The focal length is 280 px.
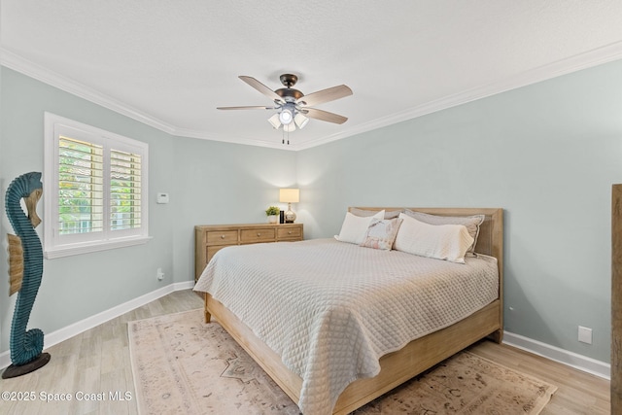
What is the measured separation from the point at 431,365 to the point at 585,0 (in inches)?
93.5

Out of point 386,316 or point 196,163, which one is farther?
point 196,163

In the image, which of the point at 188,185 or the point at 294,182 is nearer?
the point at 188,185

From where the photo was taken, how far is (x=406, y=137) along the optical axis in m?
3.42

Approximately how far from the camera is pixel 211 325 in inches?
115

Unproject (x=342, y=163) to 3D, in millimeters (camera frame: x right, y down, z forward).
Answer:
(492, -681, 4383)

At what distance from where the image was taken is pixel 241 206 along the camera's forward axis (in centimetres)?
480

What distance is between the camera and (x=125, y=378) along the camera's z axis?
201 cm

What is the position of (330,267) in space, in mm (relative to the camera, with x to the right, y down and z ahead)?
(150, 454, 2123)

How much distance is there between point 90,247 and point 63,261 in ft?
0.82

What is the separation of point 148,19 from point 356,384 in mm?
2436

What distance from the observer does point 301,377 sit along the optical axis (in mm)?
1470

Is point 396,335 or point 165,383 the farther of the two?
point 165,383

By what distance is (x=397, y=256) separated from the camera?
8.50 ft

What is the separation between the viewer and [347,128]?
4117mm

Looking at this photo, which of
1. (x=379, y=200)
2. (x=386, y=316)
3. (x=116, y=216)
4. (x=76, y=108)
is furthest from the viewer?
(x=379, y=200)

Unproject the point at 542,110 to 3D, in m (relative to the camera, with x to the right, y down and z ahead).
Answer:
(1.95, -0.82, 2.37)

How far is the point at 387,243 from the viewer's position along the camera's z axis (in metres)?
2.93

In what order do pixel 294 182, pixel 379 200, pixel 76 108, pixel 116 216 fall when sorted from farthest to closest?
pixel 294 182, pixel 379 200, pixel 116 216, pixel 76 108

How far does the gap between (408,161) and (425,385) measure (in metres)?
2.34

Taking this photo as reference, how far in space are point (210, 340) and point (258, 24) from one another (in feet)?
8.41

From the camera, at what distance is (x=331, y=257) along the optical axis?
256cm

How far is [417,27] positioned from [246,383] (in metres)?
2.63
